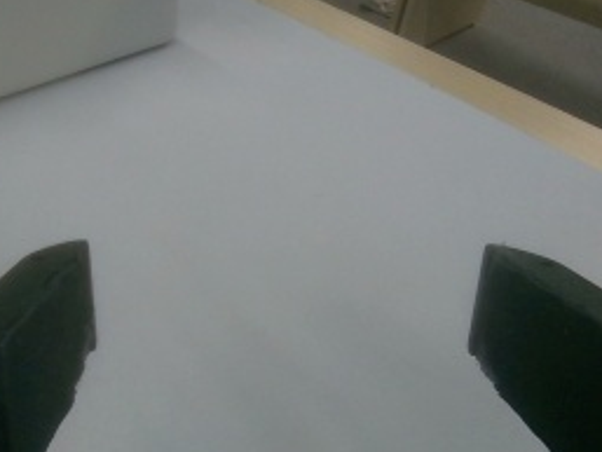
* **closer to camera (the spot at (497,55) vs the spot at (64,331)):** the spot at (64,331)
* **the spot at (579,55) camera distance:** 217.6 centimetres
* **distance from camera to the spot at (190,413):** 20.1 centimetres
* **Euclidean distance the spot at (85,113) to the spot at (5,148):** 5.9 centimetres
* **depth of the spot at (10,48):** 31.2 centimetres
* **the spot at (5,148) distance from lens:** 29.7 centimetres
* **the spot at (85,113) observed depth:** 33.3 centimetres
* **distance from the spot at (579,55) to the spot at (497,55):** 34.7 centimetres
